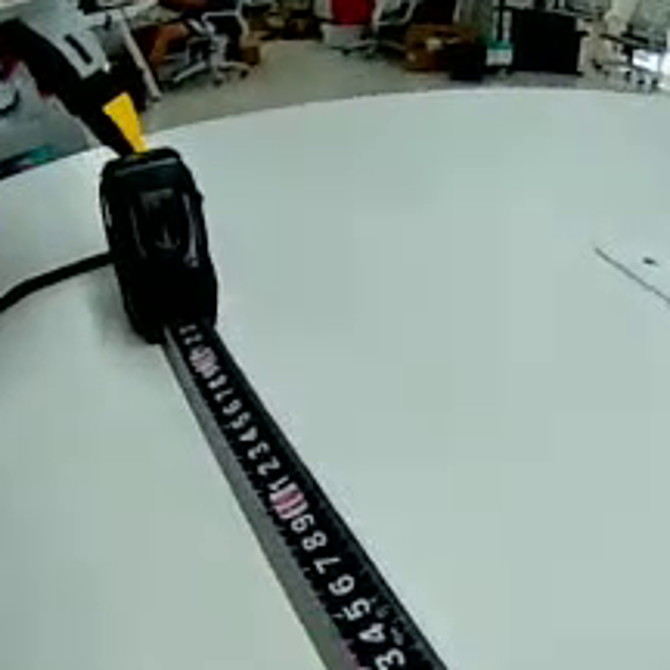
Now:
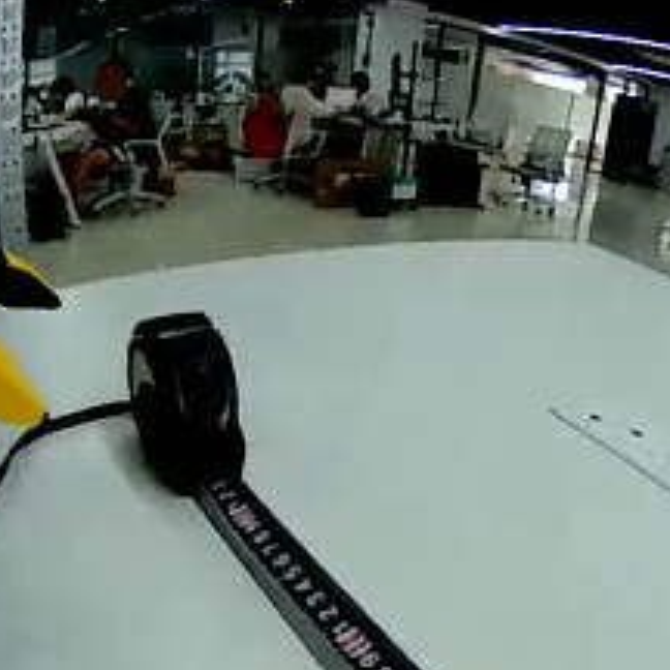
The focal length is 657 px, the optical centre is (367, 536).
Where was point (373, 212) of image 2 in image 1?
[467, 76]
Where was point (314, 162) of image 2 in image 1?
[405, 28]
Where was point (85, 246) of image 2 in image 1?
[166, 115]
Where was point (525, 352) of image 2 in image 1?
[582, 194]
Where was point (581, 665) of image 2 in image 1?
[579, 547]
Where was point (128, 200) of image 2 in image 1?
[210, 70]
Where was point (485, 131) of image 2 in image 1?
[585, 0]
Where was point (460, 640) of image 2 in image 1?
[429, 505]
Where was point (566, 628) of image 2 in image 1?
[568, 499]
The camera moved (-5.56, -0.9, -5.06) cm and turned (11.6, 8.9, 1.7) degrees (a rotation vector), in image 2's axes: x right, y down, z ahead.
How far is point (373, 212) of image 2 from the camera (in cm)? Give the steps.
Same point in image 1: (467, 76)
Lens distortion: too large to triangulate
Depth by eye ≈ 436.9 cm
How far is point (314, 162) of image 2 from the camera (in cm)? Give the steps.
Same point in image 1: (405, 28)
Lens distortion: too large to triangulate
Depth by eye ≈ 451.6 cm
